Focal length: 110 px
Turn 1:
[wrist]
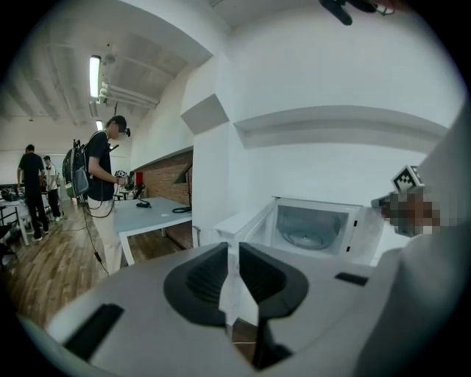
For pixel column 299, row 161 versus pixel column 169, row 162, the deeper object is pixel column 169, row 162.
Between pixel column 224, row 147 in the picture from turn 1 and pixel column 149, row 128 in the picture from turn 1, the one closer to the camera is pixel column 224, row 147 in the picture from turn 1.
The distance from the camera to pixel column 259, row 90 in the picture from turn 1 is 22.0 inches.
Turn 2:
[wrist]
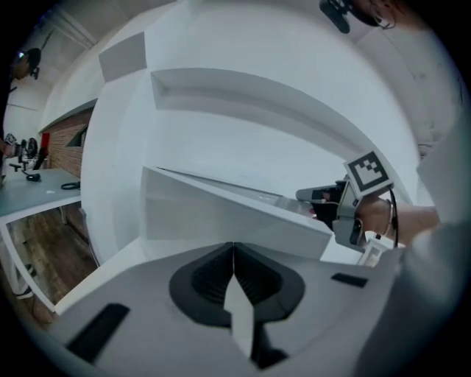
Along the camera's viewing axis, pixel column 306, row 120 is 20.7 inches out.
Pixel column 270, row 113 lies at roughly 20.2 inches from the camera.
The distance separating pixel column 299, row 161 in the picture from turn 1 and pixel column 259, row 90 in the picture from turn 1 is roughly 20.4 inches.
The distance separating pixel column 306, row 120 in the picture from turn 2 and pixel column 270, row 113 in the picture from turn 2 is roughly 9.3 inches.
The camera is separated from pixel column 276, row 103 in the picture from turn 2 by 19.8 inches.
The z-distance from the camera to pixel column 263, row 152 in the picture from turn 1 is 29.5 inches.
